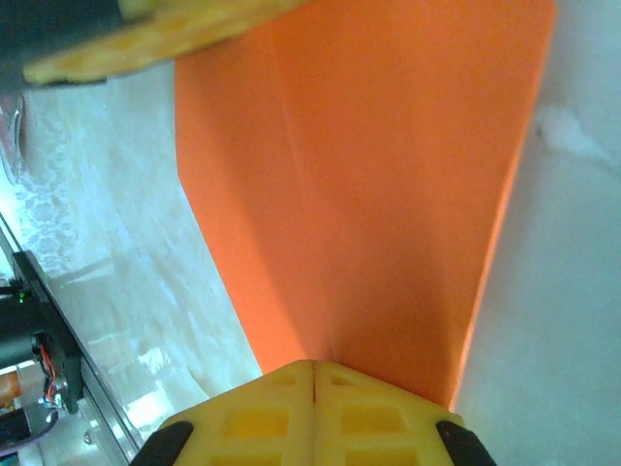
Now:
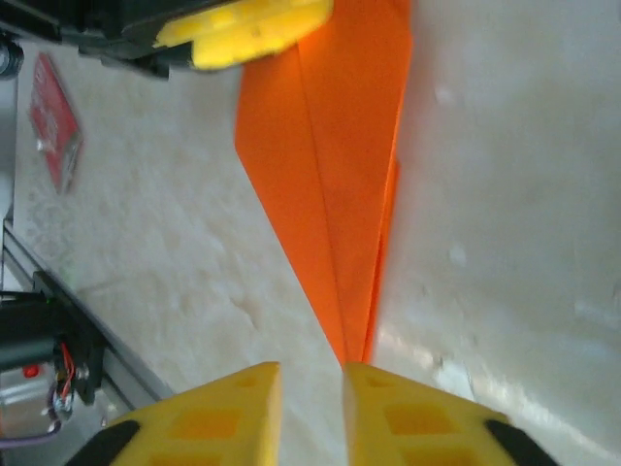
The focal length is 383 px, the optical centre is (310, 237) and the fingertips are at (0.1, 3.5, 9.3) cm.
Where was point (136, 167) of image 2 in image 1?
[76, 157]
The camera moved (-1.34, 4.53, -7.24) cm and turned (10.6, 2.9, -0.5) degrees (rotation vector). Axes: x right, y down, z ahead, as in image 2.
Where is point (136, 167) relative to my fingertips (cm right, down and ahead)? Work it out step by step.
Match in image 1: (76, 157)
Lens distortion: small
Corrected for the turn = (76, 157) rotated by (-10.6, -2.9, 0.5) degrees = (54, 225)
Disparity in x = 54 - 136 = -82 px
Pixels from centre = 54 - 310 = -256 px
Depth = (focal length * move right - pixels from centre * move ahead) / disparity = (383 * (-1.34) - (-256) * (-7.24)) / (-82) = (-513.22 - 1853.44) / (-82) = -2366.66 / (-82) = 28.9 cm
Right of the camera = (x - centre x) * depth / focal length = (136 - 310) * 28.9 / 383 = -13.1 cm
Down from the camera = (y - centre y) * depth / focal length = (167 - 237) * 28.9 / 383 = -5.3 cm
From the fingertips = (right, down, depth) - fingertips = (-13.1, -5.3, 28.9) - (0.1, 3.5, 9.3) = (-13.2, -8.8, 19.6) cm
Would the fingertips close on that exact spot? no
